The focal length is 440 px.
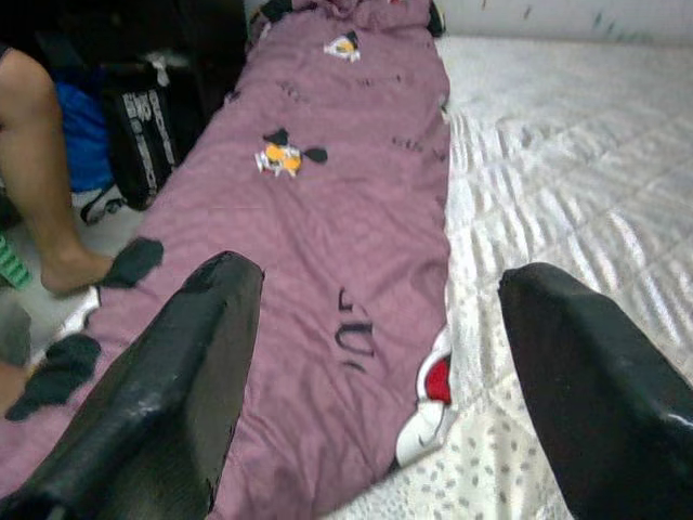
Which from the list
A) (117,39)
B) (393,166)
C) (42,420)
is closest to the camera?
(42,420)

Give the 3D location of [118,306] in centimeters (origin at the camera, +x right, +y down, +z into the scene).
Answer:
(-24.5, 5.5, 47.9)

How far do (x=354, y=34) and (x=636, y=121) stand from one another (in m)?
0.64

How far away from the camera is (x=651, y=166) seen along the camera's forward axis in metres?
0.73

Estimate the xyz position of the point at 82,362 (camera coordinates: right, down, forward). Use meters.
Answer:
(-0.245, 0.100, 0.414)

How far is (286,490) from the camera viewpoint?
0.31m

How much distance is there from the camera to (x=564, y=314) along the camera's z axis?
2.92 inches

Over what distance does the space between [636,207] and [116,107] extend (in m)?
1.16

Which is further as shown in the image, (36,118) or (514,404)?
(36,118)

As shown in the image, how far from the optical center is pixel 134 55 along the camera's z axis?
104.0 cm

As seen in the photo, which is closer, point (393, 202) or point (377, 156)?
point (393, 202)

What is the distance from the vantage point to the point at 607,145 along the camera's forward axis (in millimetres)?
785

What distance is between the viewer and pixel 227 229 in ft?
1.88

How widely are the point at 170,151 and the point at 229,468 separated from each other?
3.503ft

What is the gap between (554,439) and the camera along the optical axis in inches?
3.06

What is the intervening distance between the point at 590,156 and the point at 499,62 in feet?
1.50

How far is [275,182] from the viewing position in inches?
25.76

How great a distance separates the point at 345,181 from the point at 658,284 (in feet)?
1.38

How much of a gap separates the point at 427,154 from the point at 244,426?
1.767 feet

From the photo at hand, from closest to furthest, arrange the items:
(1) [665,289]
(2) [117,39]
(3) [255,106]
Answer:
(1) [665,289] → (3) [255,106] → (2) [117,39]

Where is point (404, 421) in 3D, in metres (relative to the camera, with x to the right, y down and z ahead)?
(0.051, 0.142, 0.376)

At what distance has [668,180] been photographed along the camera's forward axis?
27.68 inches

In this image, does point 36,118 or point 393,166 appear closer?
point 393,166
